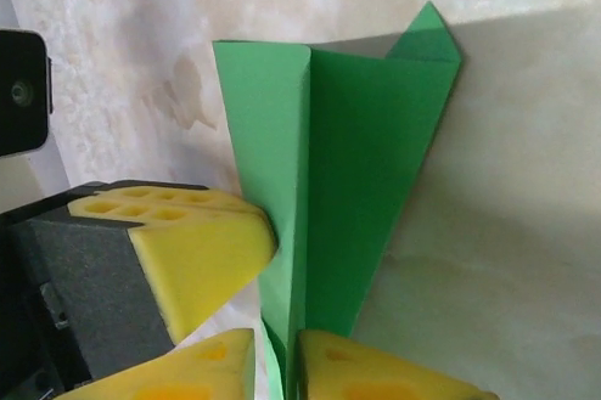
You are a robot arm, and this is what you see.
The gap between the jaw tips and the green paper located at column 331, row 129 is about 4.7 centimeters.
